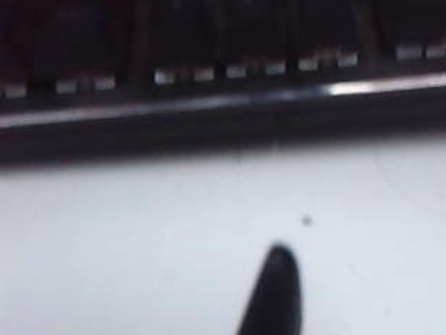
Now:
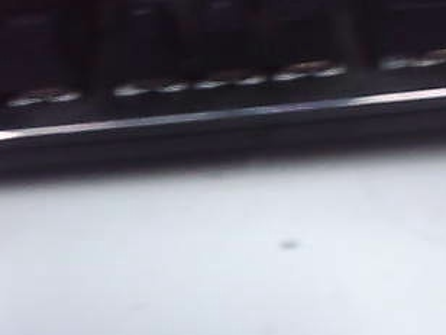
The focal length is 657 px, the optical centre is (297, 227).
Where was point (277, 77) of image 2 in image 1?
[299, 66]
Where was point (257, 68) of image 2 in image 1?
[281, 58]
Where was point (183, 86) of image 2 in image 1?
[214, 74]
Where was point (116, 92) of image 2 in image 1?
[154, 79]
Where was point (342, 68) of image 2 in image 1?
[359, 58]
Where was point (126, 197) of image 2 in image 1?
[158, 177]
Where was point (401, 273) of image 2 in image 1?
[412, 245]
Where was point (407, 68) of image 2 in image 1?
[420, 58]
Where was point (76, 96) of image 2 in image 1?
[115, 82]
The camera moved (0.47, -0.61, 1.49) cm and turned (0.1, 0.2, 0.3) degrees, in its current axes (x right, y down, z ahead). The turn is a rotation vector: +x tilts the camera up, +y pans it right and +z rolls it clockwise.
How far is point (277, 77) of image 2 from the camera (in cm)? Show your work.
Same point in image 1: (299, 66)
Lens distortion: small
With the camera's turn undone = (299, 66) rotated by (-0.1, -0.2, -0.3) degrees = (296, 67)
Shift in x = 296 - 277 = 19 px
Pixels from centre = 296 - 297 = -1 px
Depth = (focal length * move right - pixels from centre * move ahead) / shift = (657 * 0.47 - (-1) * 1.49) / 19 = (308.79 - (-1.49)) / 19 = 310.28 / 19 = 16.3 cm
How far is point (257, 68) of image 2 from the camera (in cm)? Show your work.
Same point in image 1: (281, 58)
Lens distortion: small
With the camera's turn undone = (281, 58) rotated by (-0.1, -0.2, -0.3) degrees = (278, 59)
Shift in x = 278 - 257 = 21 px
Pixels from centre = 278 - 297 = -19 px
Depth = (focal length * move right - pixels from centre * move ahead) / shift = (657 * 0.47 - (-19) * 1.49) / 21 = (308.79 - (-28.31)) / 21 = 337.1 / 21 = 16.1 cm
